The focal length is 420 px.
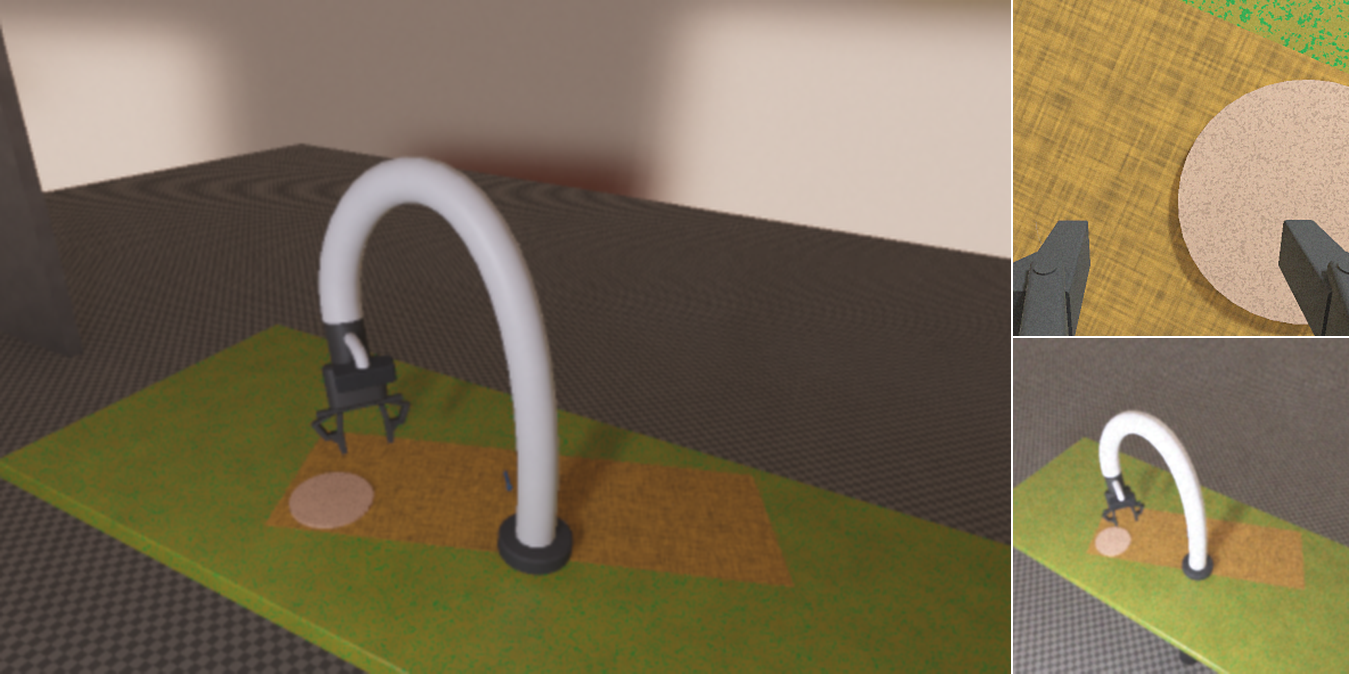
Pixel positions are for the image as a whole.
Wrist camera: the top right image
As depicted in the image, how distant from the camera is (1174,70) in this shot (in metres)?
0.182

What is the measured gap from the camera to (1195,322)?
0.194 meters

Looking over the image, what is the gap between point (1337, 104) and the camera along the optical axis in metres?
0.178

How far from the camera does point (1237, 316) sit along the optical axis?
193 mm

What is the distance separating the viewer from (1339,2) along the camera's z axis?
0.178 meters

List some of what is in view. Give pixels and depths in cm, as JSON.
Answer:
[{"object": "coaster", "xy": [1301, 174], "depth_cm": 18.2}]

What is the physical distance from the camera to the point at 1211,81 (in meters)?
0.182

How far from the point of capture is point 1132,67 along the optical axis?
0.597ft

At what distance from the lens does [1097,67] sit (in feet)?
0.598
